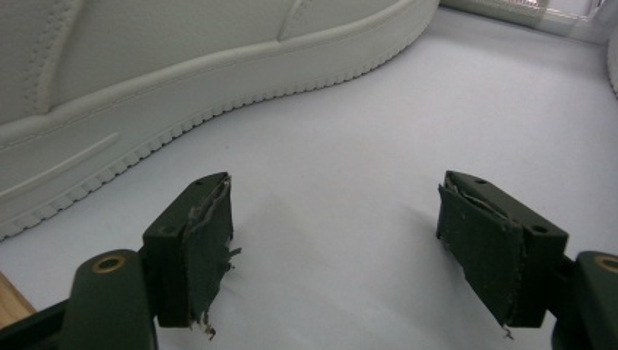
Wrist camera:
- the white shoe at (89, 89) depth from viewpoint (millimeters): 97
